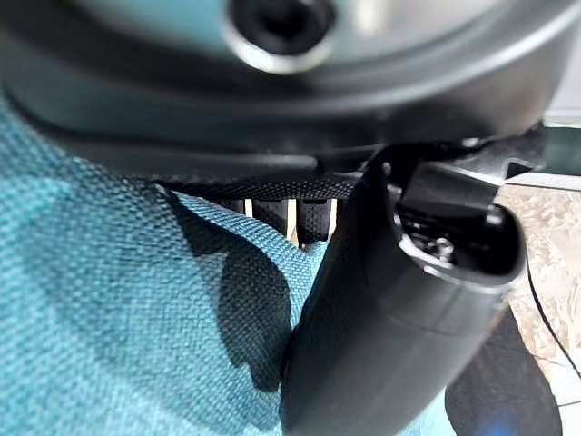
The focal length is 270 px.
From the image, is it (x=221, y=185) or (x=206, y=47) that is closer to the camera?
(x=206, y=47)

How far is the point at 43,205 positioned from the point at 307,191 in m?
0.06

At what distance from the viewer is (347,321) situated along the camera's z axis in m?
0.07

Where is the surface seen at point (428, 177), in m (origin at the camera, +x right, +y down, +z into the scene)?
(0.028, -0.012, 0.063)

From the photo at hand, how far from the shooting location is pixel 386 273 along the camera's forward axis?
0.06 meters

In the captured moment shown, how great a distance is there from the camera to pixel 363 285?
6.7 centimetres

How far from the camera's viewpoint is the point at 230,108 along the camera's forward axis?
0.180 feet

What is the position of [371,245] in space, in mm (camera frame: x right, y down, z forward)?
(16, 4, 64)

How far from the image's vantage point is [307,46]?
0.05 metres

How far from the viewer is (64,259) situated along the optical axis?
0.06m

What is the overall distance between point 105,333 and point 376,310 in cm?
6.4

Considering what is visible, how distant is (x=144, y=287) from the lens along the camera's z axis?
71 millimetres

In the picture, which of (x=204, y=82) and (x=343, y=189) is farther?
(x=343, y=189)

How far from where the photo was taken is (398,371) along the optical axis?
71 mm

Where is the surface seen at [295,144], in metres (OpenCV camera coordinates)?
(-0.002, -0.019, 0.063)

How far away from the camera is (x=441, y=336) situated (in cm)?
6.5

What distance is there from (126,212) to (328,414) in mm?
81

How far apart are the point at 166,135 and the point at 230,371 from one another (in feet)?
0.21

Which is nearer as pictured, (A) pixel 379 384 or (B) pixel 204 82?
(B) pixel 204 82
